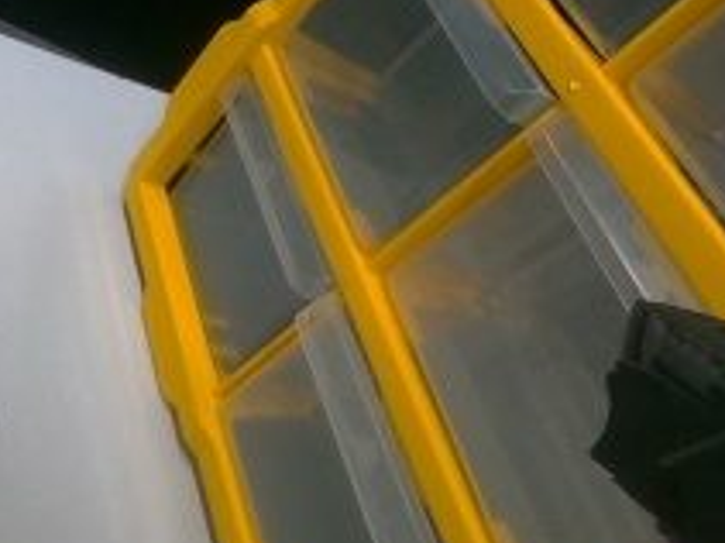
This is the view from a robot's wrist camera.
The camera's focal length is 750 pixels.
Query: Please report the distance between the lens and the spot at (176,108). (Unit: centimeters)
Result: Looks like 35.3 centimeters.
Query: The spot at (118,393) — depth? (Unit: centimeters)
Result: The spot at (118,393) sits about 30.9 centimeters away.
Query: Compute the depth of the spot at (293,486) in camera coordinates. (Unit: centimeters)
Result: About 27.8 centimeters from the camera.
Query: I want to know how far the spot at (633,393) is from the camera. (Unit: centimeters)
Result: Maybe 9.3 centimeters.
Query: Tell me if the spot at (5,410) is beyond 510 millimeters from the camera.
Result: no
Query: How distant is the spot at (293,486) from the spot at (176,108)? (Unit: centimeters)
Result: Around 18.7 centimeters.
